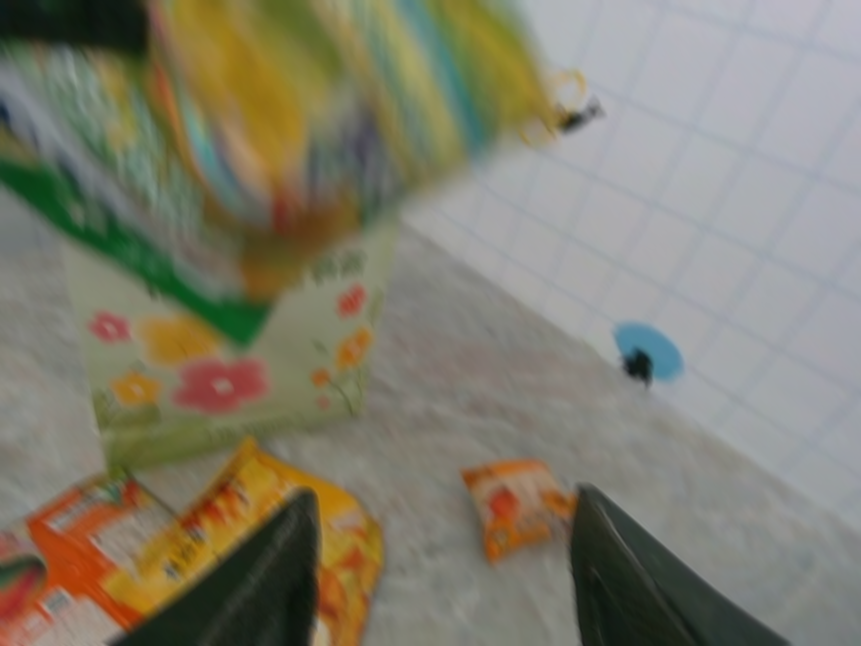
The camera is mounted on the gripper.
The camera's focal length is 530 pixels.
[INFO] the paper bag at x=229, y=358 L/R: left
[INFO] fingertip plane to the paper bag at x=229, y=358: 22.7 cm
